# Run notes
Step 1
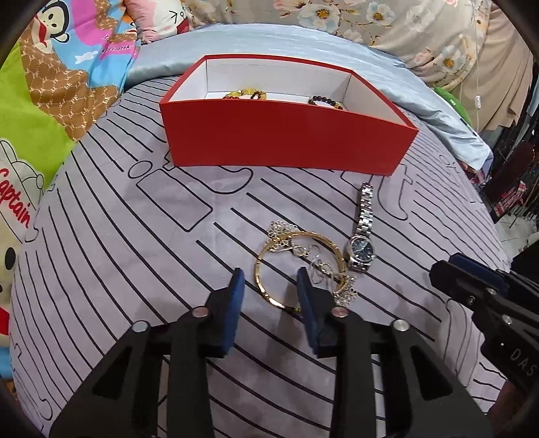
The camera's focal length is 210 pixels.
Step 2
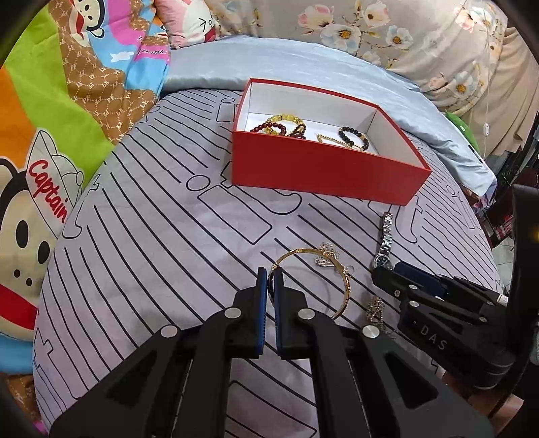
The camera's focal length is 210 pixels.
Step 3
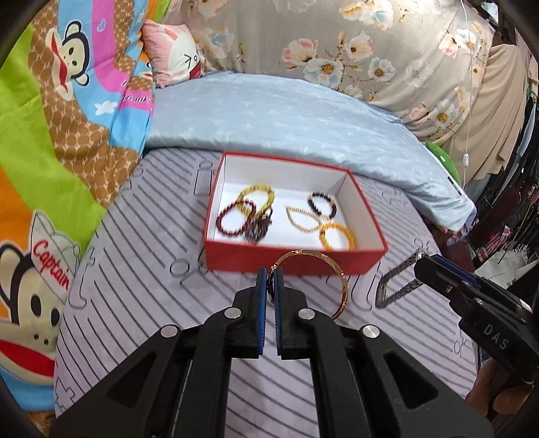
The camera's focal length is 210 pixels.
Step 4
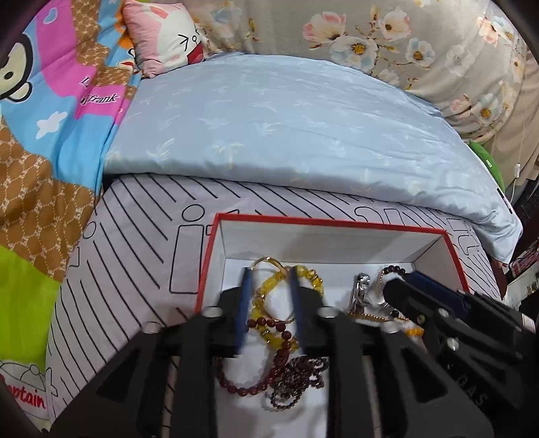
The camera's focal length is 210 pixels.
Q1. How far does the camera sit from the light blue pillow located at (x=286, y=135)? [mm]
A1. It's 279 mm away.

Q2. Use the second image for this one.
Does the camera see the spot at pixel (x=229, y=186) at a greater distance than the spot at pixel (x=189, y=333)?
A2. yep

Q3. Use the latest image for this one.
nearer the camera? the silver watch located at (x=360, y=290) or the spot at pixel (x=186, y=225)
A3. That would be the silver watch located at (x=360, y=290).

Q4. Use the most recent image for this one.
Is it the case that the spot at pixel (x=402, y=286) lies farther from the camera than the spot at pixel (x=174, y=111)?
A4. nope

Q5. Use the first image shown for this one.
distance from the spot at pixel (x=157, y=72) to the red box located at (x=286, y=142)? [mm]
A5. 360 mm or so.

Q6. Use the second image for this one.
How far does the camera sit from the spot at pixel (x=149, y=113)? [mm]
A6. 294 mm, roughly.

